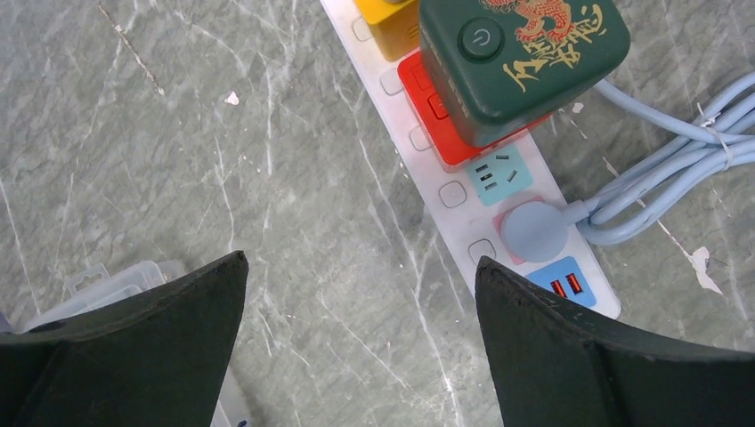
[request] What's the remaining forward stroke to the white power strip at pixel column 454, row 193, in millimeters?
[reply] Close to 87 millimeters.
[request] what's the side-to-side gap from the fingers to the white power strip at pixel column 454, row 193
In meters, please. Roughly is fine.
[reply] Roughly 0.06 meters right for the white power strip at pixel column 454, row 193.
